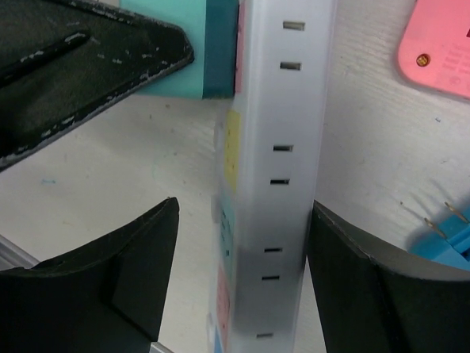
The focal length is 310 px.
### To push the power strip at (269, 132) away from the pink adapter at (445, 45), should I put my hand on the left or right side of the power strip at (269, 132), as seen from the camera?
Right

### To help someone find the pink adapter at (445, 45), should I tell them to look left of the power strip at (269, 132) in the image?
No

